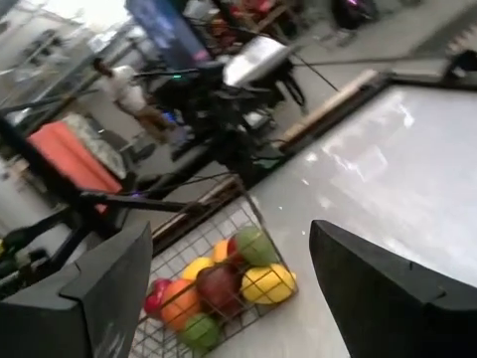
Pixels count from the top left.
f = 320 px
From the end effector fingertips to the yellow fruit @ (267, 281) it is 33.3cm.
The approach-axis offset between the TCP and the small green lime-like fruit @ (201, 333) is 23.3cm.
The lateral offset of the small green lime-like fruit @ (201, 333) from the gripper fingertips is 1.1cm to the left.
Per the wrist feed, pointing the jaws at the small green lime-like fruit @ (201, 333) needs a move down.
